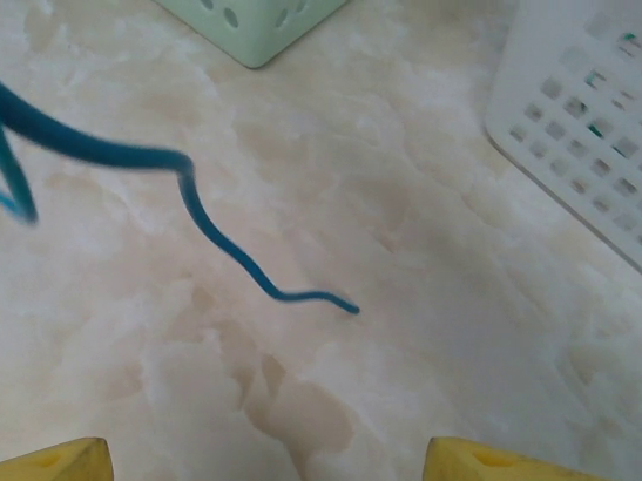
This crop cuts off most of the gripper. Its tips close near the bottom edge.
pointing at the white basket seen at (565, 110): required horizontal and vertical move
Measure in millimeters. Answer: right by 103, up by 58
